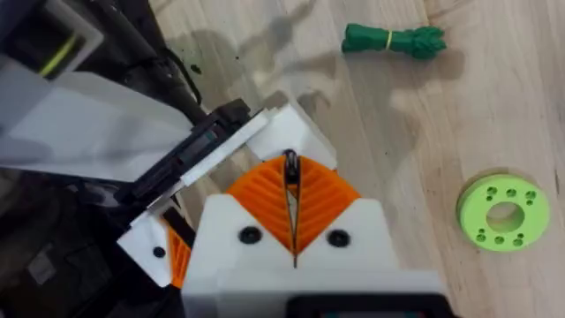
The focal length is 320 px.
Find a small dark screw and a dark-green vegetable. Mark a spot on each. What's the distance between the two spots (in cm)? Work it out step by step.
Small dark screw: at (290, 166), depth ≈ 19.7 cm
Dark-green vegetable: at (393, 40), depth ≈ 32.9 cm
Difference across the image ≈ 16.3 cm
Depth difference = 32.9 - 19.7 = 13.2 cm
Total distance = sqrt(difference across the image^2 + depth difference^2) = sqrt(16.3^2 + 13.2^2) = 21.0 cm
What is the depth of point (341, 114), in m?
0.377
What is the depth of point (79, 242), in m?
1.447
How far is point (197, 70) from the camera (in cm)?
39.4
